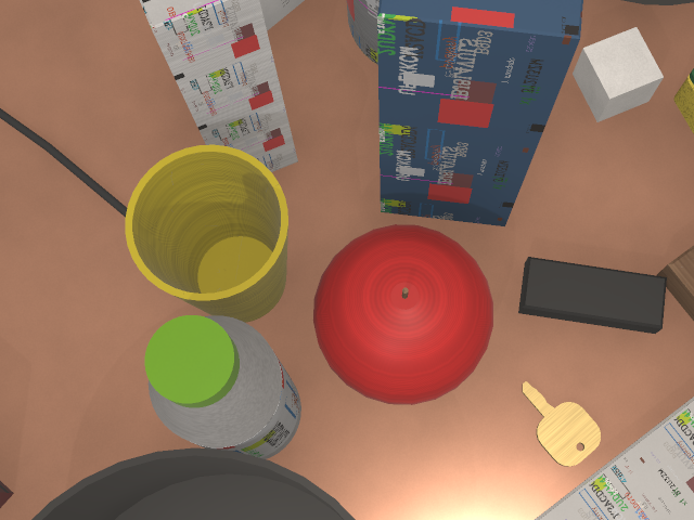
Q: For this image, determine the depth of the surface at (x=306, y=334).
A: The surface at (x=306, y=334) has a depth from the camera of 19.8 inches.
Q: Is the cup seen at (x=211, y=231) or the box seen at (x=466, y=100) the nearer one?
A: Of the cup seen at (x=211, y=231) and the box seen at (x=466, y=100), the lower depth value goes to the box.
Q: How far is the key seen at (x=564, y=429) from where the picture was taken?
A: Relative to the camera, the key seen at (x=564, y=429) sits at a depth of 19.0 inches.
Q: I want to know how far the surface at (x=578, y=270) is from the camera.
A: The image puts the surface at (x=578, y=270) at a depth of 19.3 inches.
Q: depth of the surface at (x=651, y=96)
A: The distance from the camera to the surface at (x=651, y=96) comes out to 20.5 inches.
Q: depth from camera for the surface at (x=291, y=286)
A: Relative to the camera, the surface at (x=291, y=286) sits at a depth of 20.1 inches.
